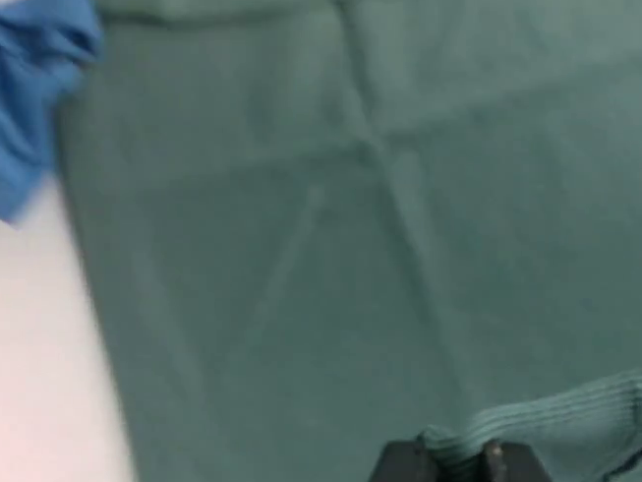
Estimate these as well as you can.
### Tell me how far into the scene the spot at pixel (x=104, y=45) sits, measured from the camera.
43.6 cm

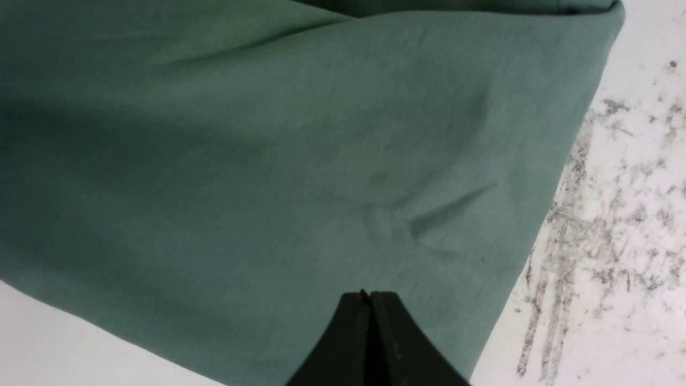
### Tell me how far into the scene the spot at pixel (x=250, y=67) sits, measured from the camera.
20.2 cm

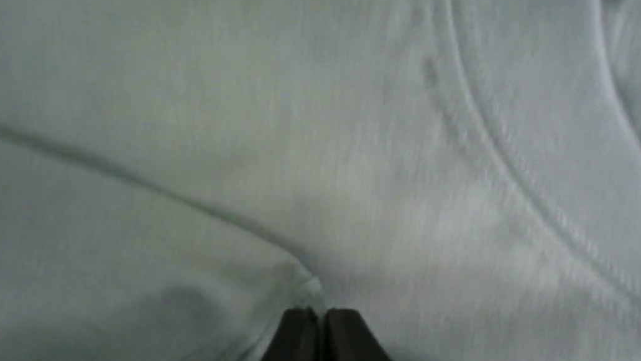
### Tell me how far into the scene the spot at pixel (x=552, y=285) sits, measured from the camera.
12.5 cm

